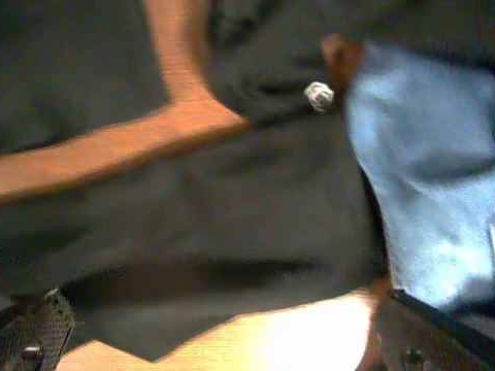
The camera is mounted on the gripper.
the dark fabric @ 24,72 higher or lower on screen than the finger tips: Higher.
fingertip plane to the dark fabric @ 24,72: 19 cm.
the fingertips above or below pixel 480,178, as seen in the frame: Below.
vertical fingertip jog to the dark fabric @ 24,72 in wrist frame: 4 cm up.
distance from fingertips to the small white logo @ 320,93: 18 cm.
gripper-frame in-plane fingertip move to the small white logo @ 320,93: 7 cm right, 3 cm up.
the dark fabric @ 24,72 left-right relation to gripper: Left.
